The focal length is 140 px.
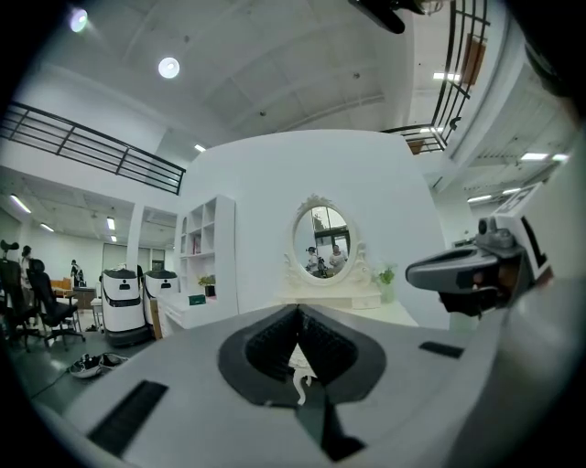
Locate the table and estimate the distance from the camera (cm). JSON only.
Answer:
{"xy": [341, 299], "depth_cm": 83.2}

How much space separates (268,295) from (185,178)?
11.618ft

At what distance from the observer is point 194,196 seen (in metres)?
2.23

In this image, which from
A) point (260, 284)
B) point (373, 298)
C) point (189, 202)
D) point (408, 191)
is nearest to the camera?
point (373, 298)

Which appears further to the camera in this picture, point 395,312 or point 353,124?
point 353,124

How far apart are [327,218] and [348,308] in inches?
26.45

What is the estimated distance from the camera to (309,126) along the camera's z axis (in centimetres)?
436.4

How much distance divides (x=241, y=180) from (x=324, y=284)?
5.126 feet

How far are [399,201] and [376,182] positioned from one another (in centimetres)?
22.8

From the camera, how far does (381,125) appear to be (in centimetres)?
362.8

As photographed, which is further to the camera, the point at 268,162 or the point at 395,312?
the point at 268,162

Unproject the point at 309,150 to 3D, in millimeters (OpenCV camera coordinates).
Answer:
(159, -853, 1262)

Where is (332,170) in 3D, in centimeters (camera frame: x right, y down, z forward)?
(33.7, -55.8, 111.4)

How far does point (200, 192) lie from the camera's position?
2.13m

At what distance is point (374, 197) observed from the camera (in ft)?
3.03

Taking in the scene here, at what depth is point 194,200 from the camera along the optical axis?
2193mm

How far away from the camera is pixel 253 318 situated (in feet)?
0.25

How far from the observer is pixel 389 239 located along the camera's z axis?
83.5 centimetres
